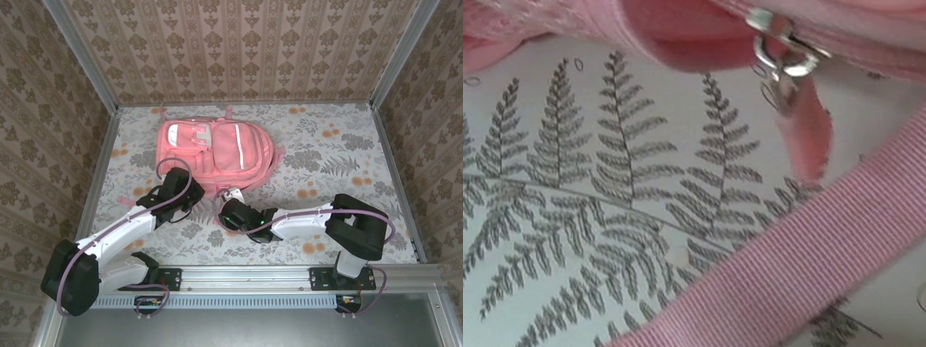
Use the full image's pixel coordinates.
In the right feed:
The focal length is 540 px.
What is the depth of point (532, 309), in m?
0.150
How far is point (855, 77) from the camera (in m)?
0.154
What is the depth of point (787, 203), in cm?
14.6
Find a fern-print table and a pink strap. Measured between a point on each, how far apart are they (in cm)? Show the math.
Fern-print table: pixel (500, 214), depth ≈ 16.1 cm
Pink strap: pixel (832, 255), depth ≈ 13.9 cm
Offset across the image ≈ 9.7 cm
Depth offset = 16.1 − 13.9 = 2.2 cm
Total distance = √(offset across the image² + depth offset²) = √(9.7² + 2.2²) = 9.9 cm
